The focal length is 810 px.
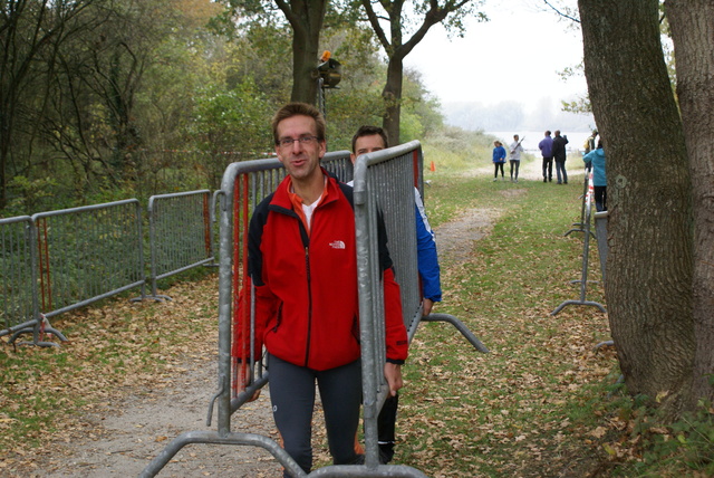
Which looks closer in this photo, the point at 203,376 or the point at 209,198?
the point at 203,376

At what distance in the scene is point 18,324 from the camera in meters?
8.20

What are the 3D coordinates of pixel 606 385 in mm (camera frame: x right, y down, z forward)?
(1774, 1044, 5762)

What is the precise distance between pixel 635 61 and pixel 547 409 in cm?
260

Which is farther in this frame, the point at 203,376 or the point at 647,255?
the point at 203,376

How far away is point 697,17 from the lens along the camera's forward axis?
4168 millimetres

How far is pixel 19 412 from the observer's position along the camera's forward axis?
6320mm

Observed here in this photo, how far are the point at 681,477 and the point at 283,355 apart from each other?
2.04 metres

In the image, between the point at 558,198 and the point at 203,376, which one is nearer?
the point at 203,376

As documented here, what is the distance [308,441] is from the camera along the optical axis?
3492 millimetres

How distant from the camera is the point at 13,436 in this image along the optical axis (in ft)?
19.1

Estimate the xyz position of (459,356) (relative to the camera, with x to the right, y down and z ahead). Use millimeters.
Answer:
(986, 1136, 7820)

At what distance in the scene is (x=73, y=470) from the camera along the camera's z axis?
17.3ft

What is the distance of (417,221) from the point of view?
15.7 ft

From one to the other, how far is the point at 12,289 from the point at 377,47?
23.4 m

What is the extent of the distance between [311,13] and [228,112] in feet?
9.70

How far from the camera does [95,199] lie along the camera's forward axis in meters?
15.2

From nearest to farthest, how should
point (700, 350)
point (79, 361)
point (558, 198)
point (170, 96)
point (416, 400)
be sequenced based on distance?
point (700, 350)
point (416, 400)
point (79, 361)
point (170, 96)
point (558, 198)

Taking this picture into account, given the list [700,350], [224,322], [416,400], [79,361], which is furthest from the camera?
[79,361]

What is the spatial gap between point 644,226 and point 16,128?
13975mm

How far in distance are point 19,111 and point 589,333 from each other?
39.7 feet

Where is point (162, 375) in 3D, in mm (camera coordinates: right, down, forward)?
(-1815, 1274, 7551)

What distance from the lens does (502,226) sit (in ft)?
62.5
